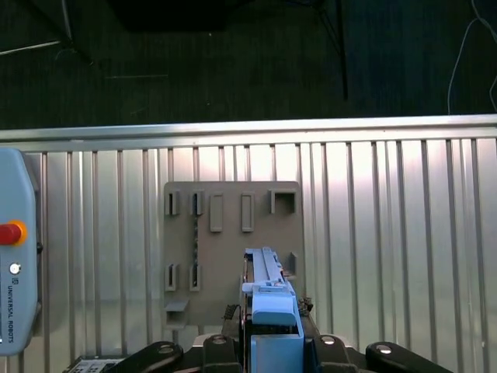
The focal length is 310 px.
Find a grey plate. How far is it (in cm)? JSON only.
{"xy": [232, 234], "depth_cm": 46.3}
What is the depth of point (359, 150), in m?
0.480
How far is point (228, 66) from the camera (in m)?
1.297
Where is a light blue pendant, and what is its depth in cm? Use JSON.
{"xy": [16, 257], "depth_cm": 42.8}
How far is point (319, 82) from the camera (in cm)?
129.6
